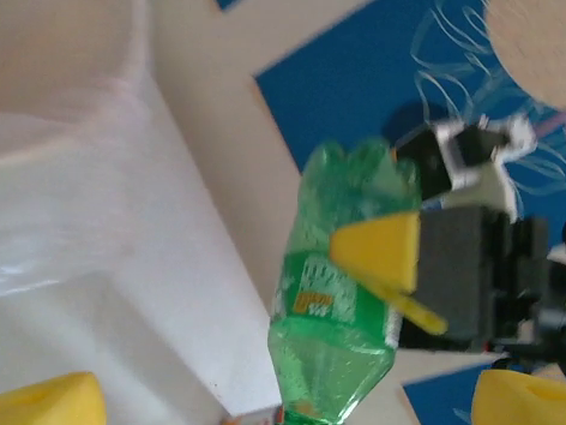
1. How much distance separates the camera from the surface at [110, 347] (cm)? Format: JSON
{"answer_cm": 47.7}
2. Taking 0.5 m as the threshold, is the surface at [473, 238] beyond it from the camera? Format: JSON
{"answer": false}
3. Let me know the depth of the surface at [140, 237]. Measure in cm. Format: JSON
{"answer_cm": 57.9}
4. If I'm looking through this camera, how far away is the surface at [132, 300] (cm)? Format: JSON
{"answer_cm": 52.7}
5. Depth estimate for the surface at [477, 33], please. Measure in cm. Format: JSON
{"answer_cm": 61.8}
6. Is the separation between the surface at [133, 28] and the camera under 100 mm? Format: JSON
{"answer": false}
